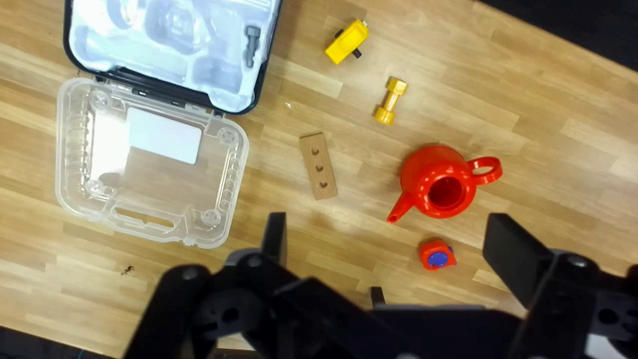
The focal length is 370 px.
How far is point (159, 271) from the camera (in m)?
0.726
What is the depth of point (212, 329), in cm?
11.2
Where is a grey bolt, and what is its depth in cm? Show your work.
Pixel: (251, 46)
Edges: (249, 67), (253, 25)
Apparent size = √((253 - 249)² + (67 - 25)²) = 42 px
Real size ≈ 5.6 cm
Depth = focal length × real size / apparent size = 370 × 5.6 / 42 = 49.3 cm
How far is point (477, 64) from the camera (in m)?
0.553
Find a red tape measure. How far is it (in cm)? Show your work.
Pixel: (435, 255)
Edges: (421, 259), (452, 250)
Apparent size = √((452 - 421)² + (259 - 250)²) = 32 px
Real size ≈ 5.5 cm
Depth = focal length × real size / apparent size = 370 × 5.5 / 32 = 63.6 cm
